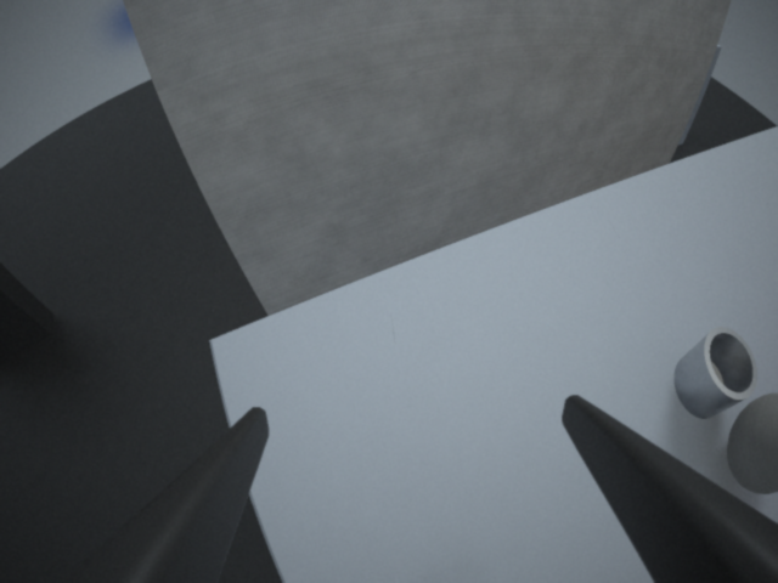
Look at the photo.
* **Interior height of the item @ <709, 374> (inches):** 1.1
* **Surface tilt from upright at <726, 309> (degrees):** 90
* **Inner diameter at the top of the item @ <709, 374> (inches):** 1.4
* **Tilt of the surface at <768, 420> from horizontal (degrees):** 53
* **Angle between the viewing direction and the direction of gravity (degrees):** 35
